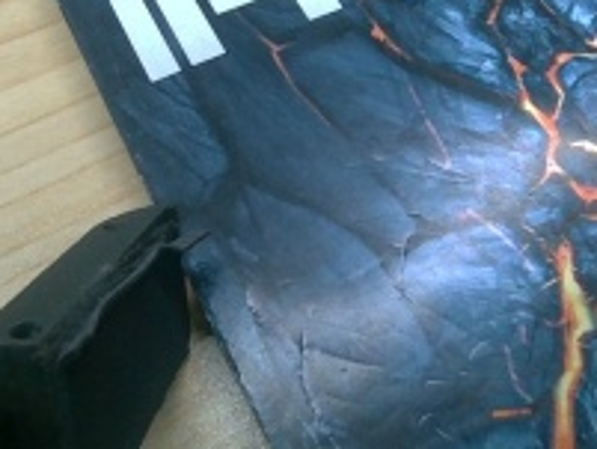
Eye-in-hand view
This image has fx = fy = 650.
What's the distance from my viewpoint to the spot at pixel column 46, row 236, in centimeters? 11 cm
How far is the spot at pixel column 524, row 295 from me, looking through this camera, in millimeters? 100 mm
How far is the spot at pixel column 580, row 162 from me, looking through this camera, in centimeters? 11 cm
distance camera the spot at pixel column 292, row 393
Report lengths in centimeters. 10 cm
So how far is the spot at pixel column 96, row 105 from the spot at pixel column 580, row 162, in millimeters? 89 mm
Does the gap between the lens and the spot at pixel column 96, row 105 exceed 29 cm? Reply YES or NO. NO
